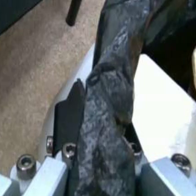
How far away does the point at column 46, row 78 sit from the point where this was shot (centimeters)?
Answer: 49.3 cm.
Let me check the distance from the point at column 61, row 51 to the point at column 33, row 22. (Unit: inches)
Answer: 3.5 in.
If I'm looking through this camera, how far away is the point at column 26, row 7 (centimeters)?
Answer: 29.5 cm.
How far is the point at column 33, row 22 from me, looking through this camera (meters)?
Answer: 0.535 m.
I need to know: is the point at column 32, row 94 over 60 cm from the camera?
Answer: Nope.
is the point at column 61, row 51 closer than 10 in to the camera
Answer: Nope.
